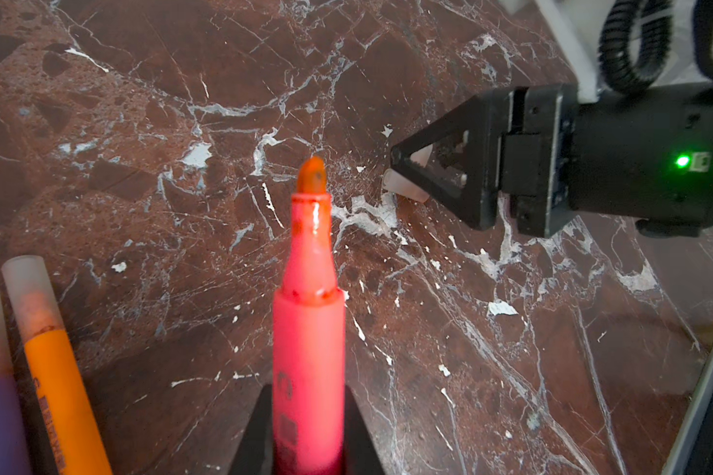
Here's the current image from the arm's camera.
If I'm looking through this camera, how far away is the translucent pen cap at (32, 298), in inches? Roughly 5.7in from the viewpoint.
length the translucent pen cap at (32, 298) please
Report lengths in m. 0.035m.
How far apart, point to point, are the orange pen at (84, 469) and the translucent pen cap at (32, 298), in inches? About 2.8in apart.
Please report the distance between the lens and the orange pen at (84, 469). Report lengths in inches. 5.1in.
